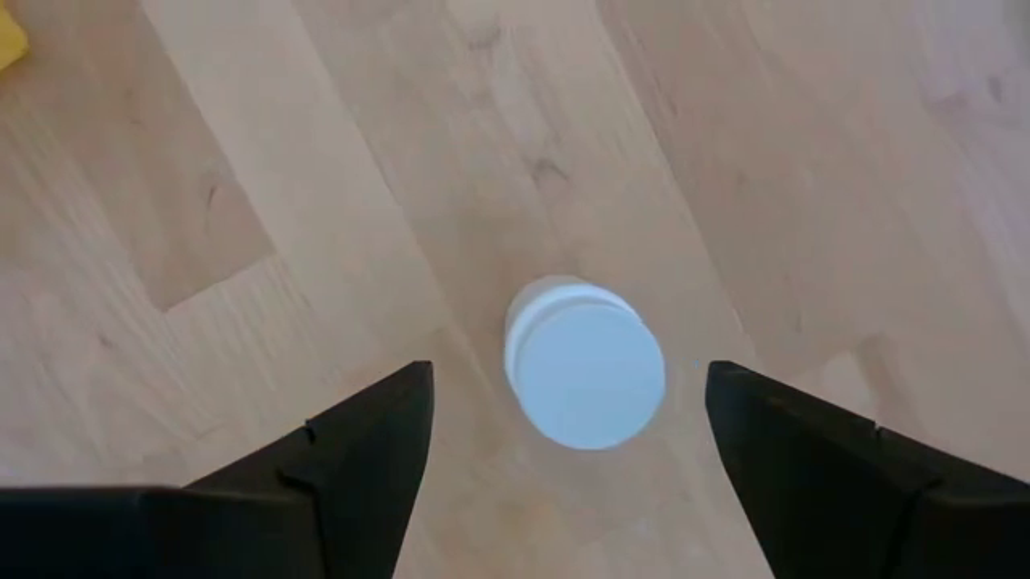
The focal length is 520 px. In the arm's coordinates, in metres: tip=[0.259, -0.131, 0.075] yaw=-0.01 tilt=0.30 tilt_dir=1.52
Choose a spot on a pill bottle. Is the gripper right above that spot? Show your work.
Pill bottle: pixel (583, 365)
Spot straight below the gripper: (563, 371)
Gap right in the image ≈ 0.005 m
Gap up in the image ≈ 0.001 m
Image right, in the arm's axes = (cos(yaw), sin(yaw)) = (cos(-0.01), sin(-0.01)) = (1.000, -0.010)
Image up, in the arm's axes = (-sin(yaw), cos(yaw)) = (0.010, 1.000)
Move = gap right × image right + gap up × image up = 0.005 × (1.000, -0.010) + 0.001 × (0.010, 1.000) = (0.005, 0.001) m
Target = tip + move = (0.259, -0.131) + (0.005, 0.001) = (0.264, -0.130) m
Distance to move = √(0.005² + 0.001²) = 0.005 m
Lined up (within 0.02 m)? 0.005 < 0.02, so yes
